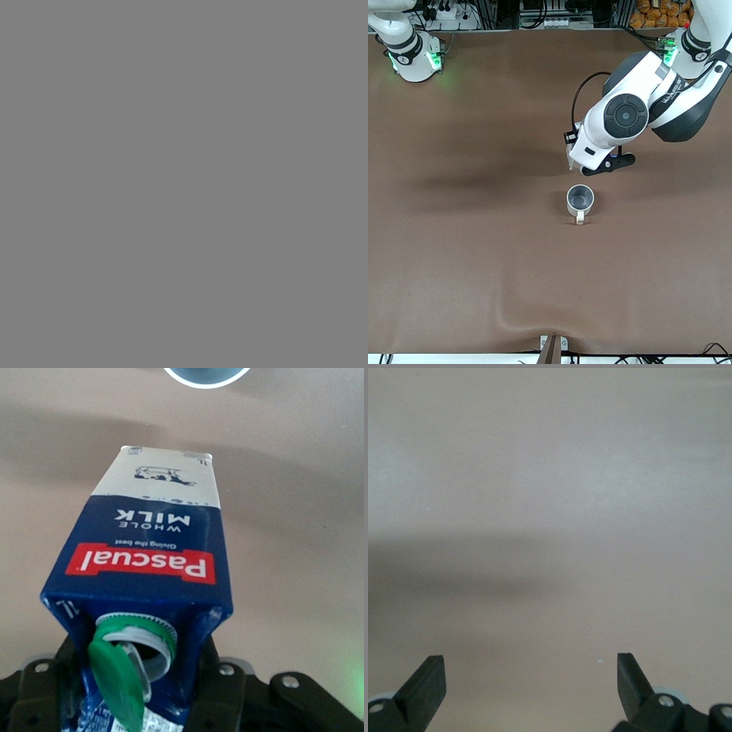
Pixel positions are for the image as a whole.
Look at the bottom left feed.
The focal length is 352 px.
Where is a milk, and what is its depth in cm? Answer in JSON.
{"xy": [148, 552], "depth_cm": 14.3}
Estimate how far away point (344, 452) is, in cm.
38.2
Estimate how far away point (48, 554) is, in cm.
46.8
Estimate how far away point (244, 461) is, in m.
0.390
